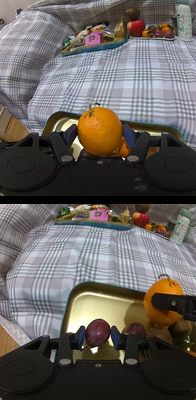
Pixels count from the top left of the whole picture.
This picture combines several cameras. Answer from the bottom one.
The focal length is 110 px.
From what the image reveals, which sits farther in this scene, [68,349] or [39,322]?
[39,322]

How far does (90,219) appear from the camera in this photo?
1.091ft

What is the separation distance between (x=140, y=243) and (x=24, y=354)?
40.6cm

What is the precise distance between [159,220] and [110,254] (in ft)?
1.437

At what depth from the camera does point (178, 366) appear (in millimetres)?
45

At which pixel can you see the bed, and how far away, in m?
[83, 257], 0.261 m

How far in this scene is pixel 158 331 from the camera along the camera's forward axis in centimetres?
17.3

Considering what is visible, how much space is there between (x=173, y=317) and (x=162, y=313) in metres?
0.020

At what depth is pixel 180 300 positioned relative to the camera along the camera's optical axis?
0.095 m

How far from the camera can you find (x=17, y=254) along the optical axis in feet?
0.920

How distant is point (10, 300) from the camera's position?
21.8 cm

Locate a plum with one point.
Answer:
(98, 332)

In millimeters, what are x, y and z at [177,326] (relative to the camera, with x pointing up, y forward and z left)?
(-53, 195, -173)

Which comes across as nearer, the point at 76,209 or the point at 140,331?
the point at 140,331

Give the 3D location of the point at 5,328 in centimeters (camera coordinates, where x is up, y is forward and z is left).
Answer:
(-10.8, 32.9, 37.4)

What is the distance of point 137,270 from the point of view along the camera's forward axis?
0.853 ft

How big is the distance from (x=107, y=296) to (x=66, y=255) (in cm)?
15.0

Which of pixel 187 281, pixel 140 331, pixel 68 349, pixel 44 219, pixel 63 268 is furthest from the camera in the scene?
pixel 44 219

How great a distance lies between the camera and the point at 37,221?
0.942 feet
